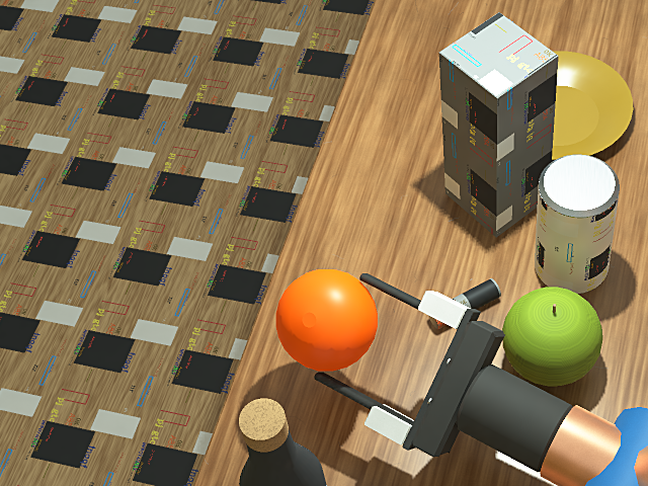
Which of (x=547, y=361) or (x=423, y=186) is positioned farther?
(x=423, y=186)

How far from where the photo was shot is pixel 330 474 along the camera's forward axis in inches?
40.33

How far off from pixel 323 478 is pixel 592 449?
0.649ft

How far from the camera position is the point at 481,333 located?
0.944 meters

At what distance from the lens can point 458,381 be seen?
94.9 cm

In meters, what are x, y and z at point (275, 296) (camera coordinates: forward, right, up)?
(1.133, -0.044, -0.048)

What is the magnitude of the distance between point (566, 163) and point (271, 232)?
1.216 meters

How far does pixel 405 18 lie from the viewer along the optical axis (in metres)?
1.323

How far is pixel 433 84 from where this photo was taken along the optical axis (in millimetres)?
1264

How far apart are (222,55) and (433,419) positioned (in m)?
1.634

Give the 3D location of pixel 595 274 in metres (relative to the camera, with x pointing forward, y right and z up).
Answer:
(1.078, 0.236, -0.028)

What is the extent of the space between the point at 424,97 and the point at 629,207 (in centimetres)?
23.9

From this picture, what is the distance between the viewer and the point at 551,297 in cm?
101.3

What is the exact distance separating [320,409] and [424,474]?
0.352 ft

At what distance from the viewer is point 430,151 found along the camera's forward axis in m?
1.213

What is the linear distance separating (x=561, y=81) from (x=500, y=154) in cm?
22.5

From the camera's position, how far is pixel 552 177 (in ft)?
3.362

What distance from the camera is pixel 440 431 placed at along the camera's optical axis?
95.1 centimetres

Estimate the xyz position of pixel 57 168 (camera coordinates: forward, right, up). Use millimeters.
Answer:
(2352, -500, 140)
